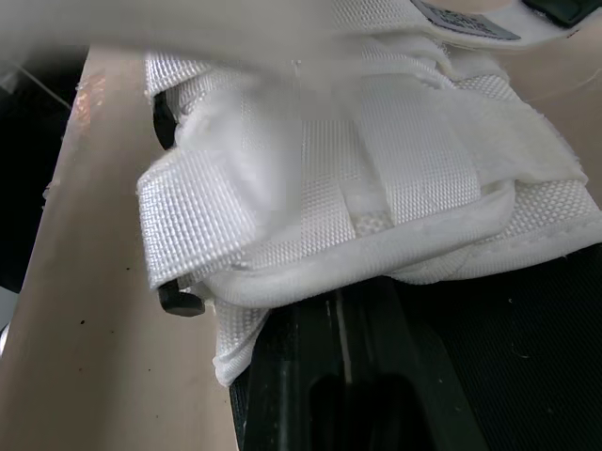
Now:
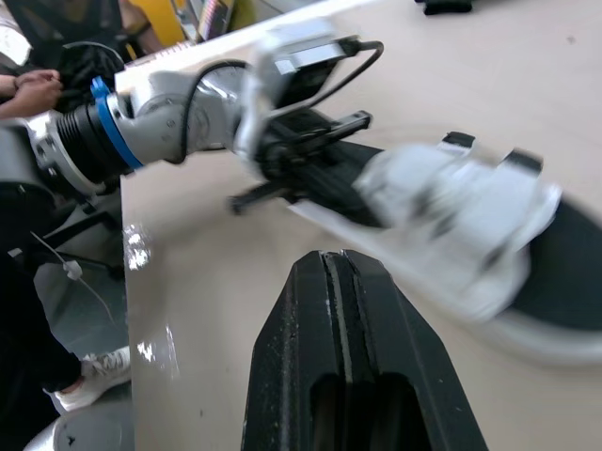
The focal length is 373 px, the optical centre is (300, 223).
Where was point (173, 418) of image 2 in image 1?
[41, 301]
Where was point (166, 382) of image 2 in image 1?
[49, 257]
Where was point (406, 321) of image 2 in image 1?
on the gripper
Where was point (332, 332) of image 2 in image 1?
on the gripper
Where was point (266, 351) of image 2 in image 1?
on the gripper
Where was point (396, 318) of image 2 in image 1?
on the gripper
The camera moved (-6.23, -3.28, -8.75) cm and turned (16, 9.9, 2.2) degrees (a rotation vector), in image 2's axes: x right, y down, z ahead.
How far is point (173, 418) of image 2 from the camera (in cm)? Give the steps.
In image 1: (41, 301)
Lens distortion: small
Without the rotation = (41, 301) rotated by (-16, -9.9, -2.2) degrees = (-105, 460)
Shift in x = -105 − 173 = -278 px
Pixels from centre = -105 − 300 = -405 px
Depth = (focal length × move right − pixels from centre × move ahead) / shift = (373 × (-6.23) − (-405) × (-8.75)) / (-278) = (-2323.79 − 3543.75) / (-278) = -5867.54 / (-278) = 21.1 cm
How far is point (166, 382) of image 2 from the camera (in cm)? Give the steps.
In image 1: (49, 257)
Lens distortion: small
Without the rotation = (49, 257) rotated by (-16, -9.9, -2.2) degrees = (-81, 397)
Shift in x = -81 − 166 = -247 px
Pixels from centre = -81 − 300 = -381 px
Depth = (focal length × move right − pixels from centre × move ahead) / shift = (373 × (-6.23) − (-381) × (-8.75)) / (-247) = (-2323.79 − 3333.75) / (-247) = -5657.54 / (-247) = 22.9 cm
